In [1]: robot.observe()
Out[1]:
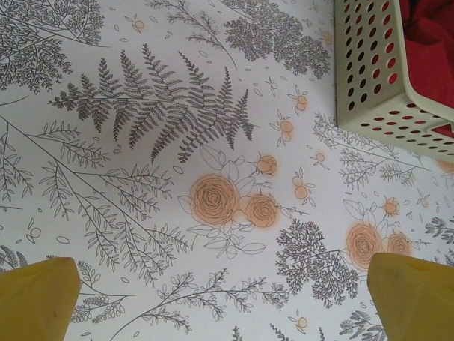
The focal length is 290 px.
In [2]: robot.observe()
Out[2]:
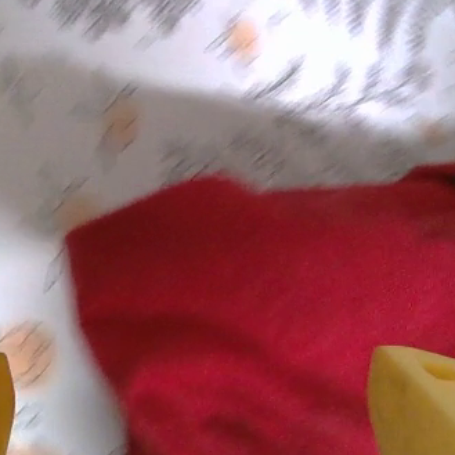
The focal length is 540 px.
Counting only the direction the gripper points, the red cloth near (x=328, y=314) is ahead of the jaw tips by 4.0 centimetres.
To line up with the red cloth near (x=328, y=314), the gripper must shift right.
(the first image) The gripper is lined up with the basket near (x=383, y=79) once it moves 13.3 centimetres right and 3.0 centimetres up.
